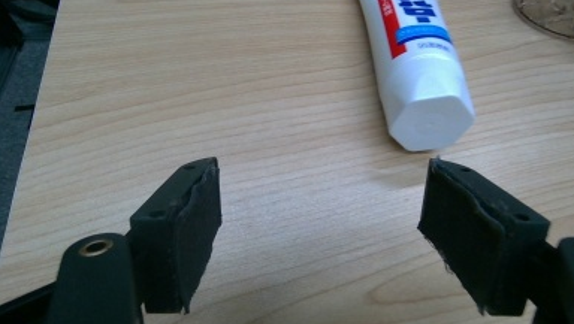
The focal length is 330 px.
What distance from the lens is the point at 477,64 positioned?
20.5 centimetres

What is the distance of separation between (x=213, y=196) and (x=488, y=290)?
72 mm

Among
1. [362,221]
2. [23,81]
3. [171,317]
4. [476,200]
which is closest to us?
[476,200]

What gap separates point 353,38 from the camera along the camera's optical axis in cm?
21.4

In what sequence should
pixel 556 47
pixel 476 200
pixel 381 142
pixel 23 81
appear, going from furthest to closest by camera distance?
pixel 23 81
pixel 556 47
pixel 381 142
pixel 476 200

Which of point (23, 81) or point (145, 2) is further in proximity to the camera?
point (23, 81)

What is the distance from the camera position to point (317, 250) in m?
0.137

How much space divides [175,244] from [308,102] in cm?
12.9

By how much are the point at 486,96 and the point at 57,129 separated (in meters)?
0.237

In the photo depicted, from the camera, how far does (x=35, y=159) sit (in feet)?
0.507

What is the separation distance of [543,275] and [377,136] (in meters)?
0.112

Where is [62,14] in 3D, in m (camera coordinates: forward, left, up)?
(0.216, 0.149, 0.098)

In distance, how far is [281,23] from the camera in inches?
8.66

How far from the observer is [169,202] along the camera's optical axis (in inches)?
2.91

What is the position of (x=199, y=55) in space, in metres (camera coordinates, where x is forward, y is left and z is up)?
(0.199, 0.053, 0.065)

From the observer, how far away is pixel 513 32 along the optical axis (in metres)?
0.226

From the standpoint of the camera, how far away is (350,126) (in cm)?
17.3

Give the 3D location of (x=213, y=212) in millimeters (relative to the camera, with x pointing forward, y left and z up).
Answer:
(94, 21, -15)

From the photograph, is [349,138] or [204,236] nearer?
[204,236]

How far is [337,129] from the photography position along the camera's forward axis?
0.563 feet

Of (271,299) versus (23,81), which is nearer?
(271,299)

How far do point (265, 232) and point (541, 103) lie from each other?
179 millimetres

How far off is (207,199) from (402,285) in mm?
89
